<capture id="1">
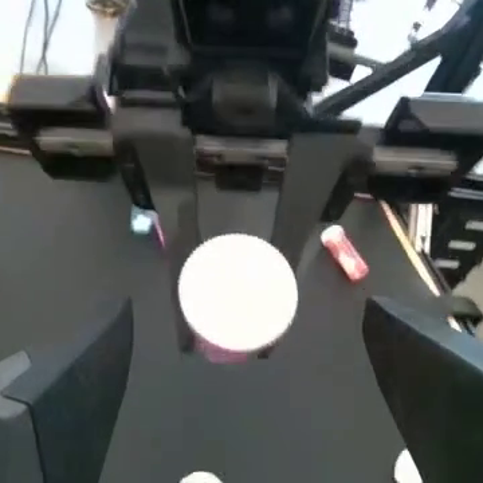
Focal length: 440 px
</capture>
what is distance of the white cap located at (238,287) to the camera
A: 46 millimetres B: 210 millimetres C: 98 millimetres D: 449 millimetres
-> C: 98 millimetres
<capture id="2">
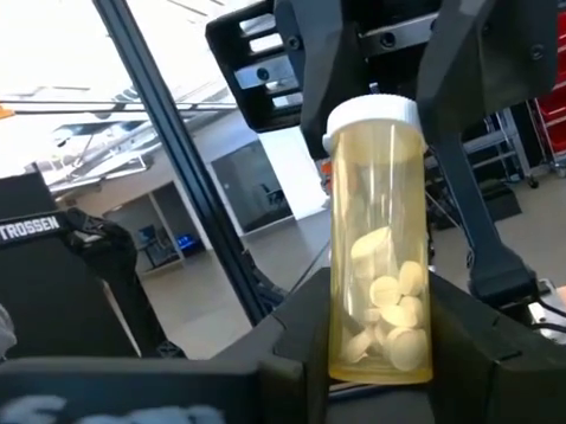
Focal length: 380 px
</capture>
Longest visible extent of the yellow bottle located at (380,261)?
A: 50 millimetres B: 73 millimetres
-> B: 73 millimetres
